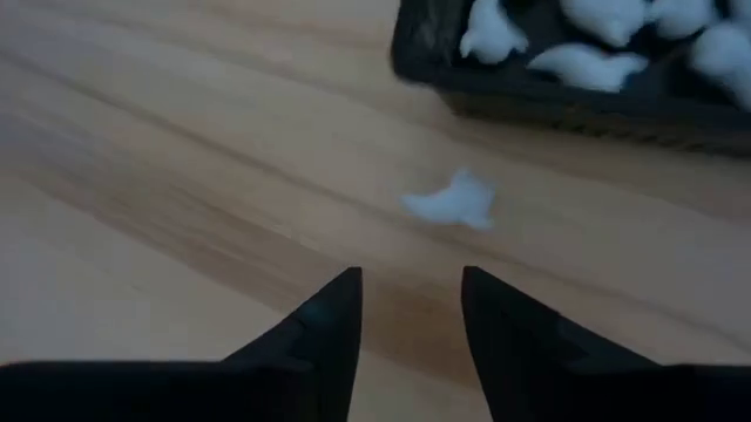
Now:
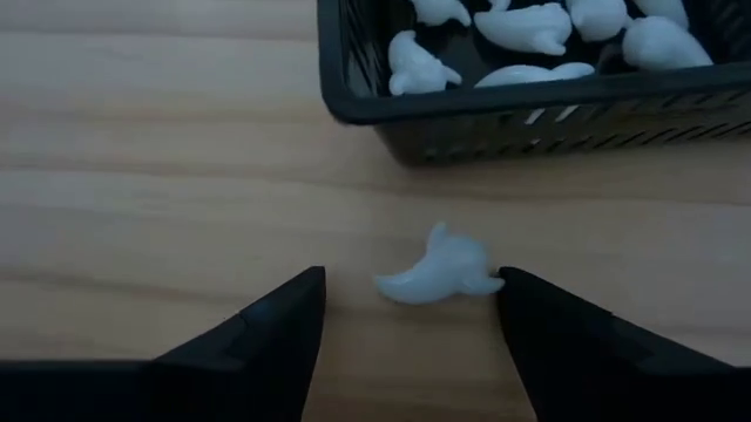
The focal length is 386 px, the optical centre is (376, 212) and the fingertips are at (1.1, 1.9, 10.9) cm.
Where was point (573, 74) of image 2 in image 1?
[621, 74]
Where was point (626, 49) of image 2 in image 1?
[691, 54]
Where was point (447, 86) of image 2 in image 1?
[511, 53]
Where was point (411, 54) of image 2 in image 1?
[490, 15]
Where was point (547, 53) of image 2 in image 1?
[610, 43]
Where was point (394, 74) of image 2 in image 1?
[469, 30]
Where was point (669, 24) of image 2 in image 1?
[745, 40]
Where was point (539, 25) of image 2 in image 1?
[612, 12]
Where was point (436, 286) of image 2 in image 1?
[444, 214]
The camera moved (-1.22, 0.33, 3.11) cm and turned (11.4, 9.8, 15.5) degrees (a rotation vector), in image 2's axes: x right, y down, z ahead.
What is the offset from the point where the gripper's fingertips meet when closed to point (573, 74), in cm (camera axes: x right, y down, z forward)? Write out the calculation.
Same point in image 1: (621, 74)
Lens distortion: small
Without the rotation = (621, 74) rotated by (-11.4, -9.8, -15.5) degrees = (497, 119)
Disparity in x = 497 - 573 = -76 px
Pixels from centre = 497 - 376 = 121 px
Depth = (focal length × move right - pixels from centre × move ahead) / disparity = (386 × (-1.22) - 121 × 3.11) / (-76) = (-470.92 - 376.31) / (-76) = -847.23 / (-76) = 11.1 cm
Right of the camera = (x - centre x) × depth / focal length = (573 - 376) × 11.1 / 386 = 5.7 cm
Down from the camera = (y - centre y) × depth / focal length = (74 - 212) × 11.1 / 386 = -4.0 cm
From the fingertips = (right, down, depth) - fingertips = (5.7, -4.0, 11.1) - (1.1, 1.9, 10.9) = (4.6, -5.9, 0.2) cm
Would the fingertips close on that exact spot? no
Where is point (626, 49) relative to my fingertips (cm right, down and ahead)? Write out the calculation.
Same point in image 1: (691, 54)
Lens distortion: small
Without the rotation = (691, 54) rotated by (-11.4, -9.8, -15.5) degrees = (544, 92)
Disparity in x = 544 - 626 = -82 px
Pixels from centre = 544 - 376 = 168 px
Depth = (focal length × move right - pixels from centre × move ahead) / disparity = (386 × (-1.22) - 168 × 3.11) / (-82) = (-470.92 - 522.48) / (-82) = -993.4 / (-82) = 12.1 cm
Right of the camera = (x - centre x) × depth / focal length = (626 - 376) × 12.1 / 386 = 7.8 cm
Down from the camera = (y - centre y) × depth / focal length = (49 - 212) × 12.1 / 386 = -5.1 cm
From the fingertips = (right, down, depth) - fingertips = (7.8, -5.1, 12.1) - (1.1, 1.9, 10.9) = (6.7, -7.0, 1.2) cm
Would the fingertips close on that exact spot? no
